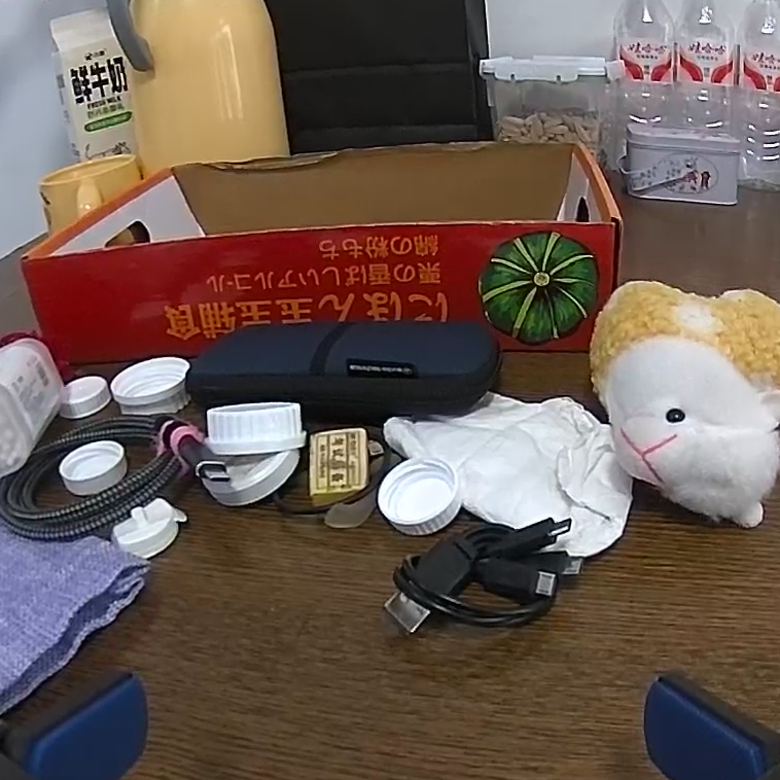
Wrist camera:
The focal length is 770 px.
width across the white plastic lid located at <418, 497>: 1.2 inches
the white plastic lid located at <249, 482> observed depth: 11.3 inches
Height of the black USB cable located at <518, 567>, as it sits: 0.7 inches
